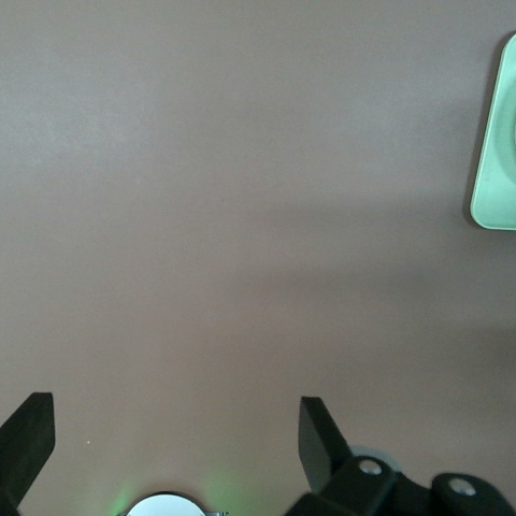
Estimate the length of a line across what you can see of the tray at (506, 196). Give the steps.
Actual size ≈ 24.9 cm
Opposite edges: (507, 44), (507, 229)
Apparent size = 229 - 44 = 185 px
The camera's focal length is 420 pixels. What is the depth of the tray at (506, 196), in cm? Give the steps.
Depth = focal length · actual size / apparent size = 420 · 24.9 / 185 = 56.5 cm
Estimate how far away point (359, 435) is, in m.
0.68
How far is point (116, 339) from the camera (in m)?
0.64
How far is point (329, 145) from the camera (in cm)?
57.8
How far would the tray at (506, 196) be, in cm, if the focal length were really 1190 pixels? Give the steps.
Depth = focal length · actual size / apparent size = 1190 · 24.9 / 185 = 160.2 cm
